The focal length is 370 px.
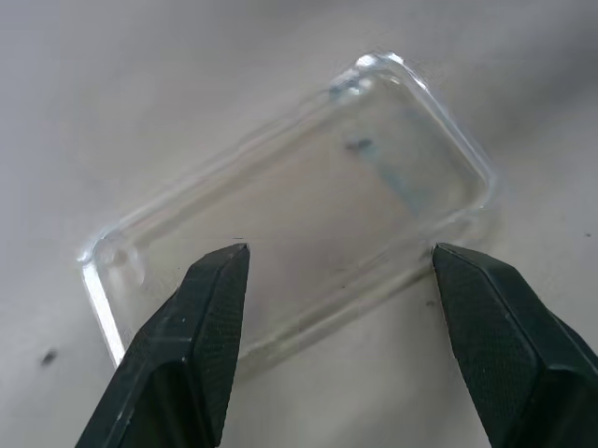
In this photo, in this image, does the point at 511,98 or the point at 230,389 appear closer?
the point at 230,389

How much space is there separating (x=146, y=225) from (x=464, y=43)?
4.56 inches

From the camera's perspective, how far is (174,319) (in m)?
0.066

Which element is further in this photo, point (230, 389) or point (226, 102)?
point (226, 102)

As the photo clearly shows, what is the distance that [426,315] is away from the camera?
98 millimetres

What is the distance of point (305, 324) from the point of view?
102 mm

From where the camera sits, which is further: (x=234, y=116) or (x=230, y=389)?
(x=234, y=116)

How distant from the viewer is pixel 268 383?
99 millimetres

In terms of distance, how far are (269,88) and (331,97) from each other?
0.020 m

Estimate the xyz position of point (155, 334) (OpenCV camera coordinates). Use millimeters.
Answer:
(-25, 19, 64)

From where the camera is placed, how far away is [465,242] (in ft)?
0.330

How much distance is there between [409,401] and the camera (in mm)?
90

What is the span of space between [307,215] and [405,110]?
0.146 feet

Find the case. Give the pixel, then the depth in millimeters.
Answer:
(299, 224), 110 millimeters

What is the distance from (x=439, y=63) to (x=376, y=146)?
0.108 feet

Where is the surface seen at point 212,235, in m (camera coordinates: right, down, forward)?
(-0.027, 0.003, 0.114)

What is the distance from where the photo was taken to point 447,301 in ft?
0.312

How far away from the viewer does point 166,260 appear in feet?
0.374
